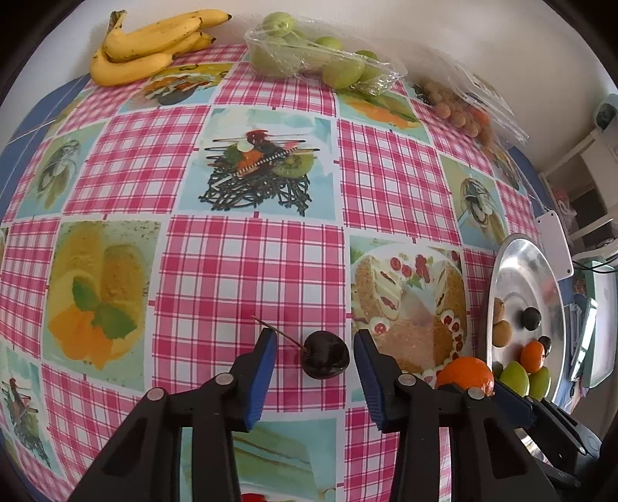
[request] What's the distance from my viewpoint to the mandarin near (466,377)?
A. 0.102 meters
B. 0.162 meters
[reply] A. 0.102 meters
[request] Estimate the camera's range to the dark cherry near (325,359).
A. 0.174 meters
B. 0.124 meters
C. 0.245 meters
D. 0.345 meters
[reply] B. 0.124 meters
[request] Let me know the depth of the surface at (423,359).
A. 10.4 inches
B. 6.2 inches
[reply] B. 6.2 inches
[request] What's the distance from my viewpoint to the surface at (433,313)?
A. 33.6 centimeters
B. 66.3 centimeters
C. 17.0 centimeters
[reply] C. 17.0 centimeters
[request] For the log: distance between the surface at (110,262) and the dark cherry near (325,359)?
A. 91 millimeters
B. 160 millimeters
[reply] B. 160 millimeters
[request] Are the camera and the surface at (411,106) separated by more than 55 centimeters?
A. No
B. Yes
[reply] A. No
